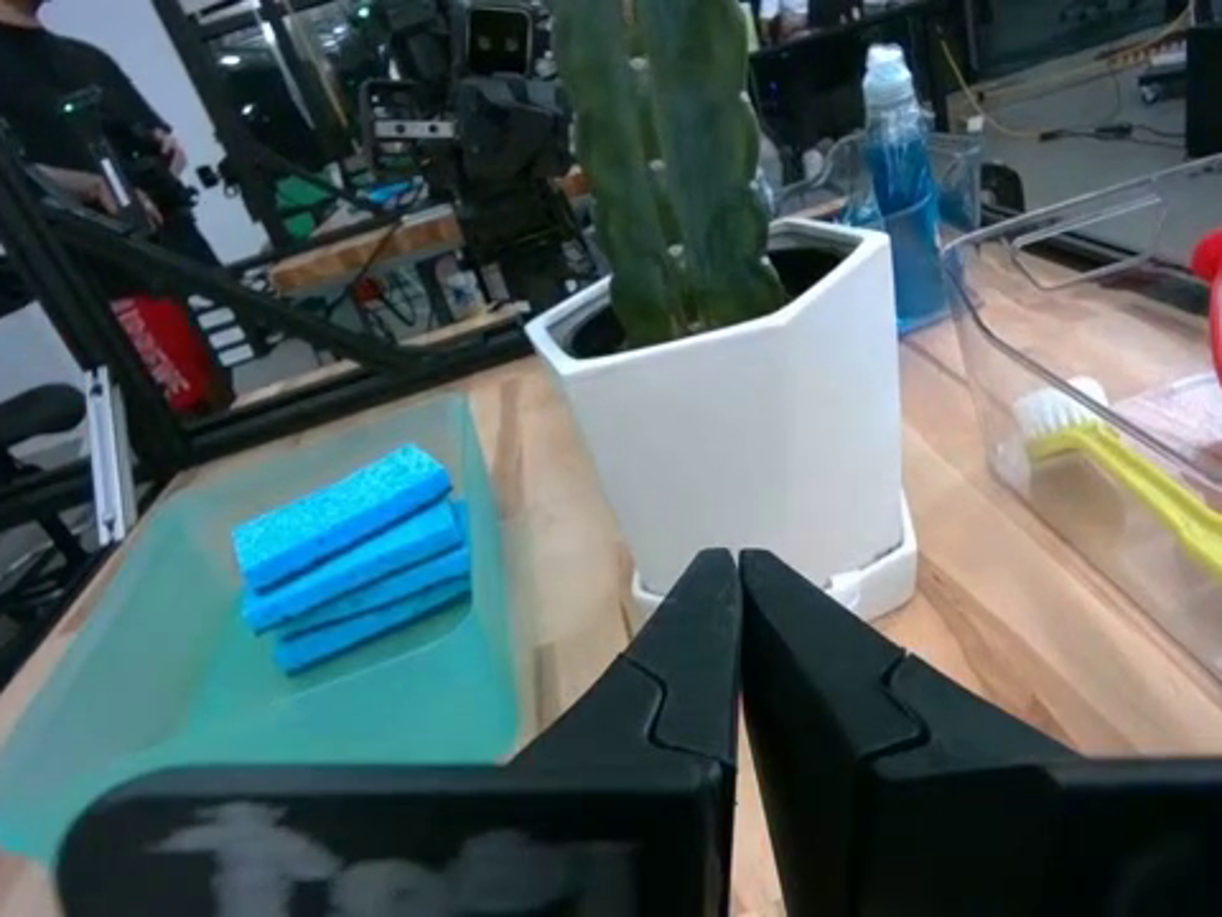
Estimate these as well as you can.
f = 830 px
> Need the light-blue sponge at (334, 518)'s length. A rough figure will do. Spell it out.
one hundred four millimetres
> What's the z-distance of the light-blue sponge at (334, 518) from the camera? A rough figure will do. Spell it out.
four hundred nine millimetres
